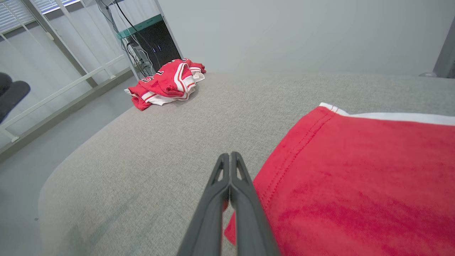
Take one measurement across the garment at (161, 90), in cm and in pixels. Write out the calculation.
Actual size ~ 21.5 cm
Endpoints: (136, 106), (202, 65)
Size in the image = sqrt((202 - 136)**2 + (106 - 65)**2) = 78 px
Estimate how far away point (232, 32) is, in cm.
68.0
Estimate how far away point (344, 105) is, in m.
0.222
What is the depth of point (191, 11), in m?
0.728
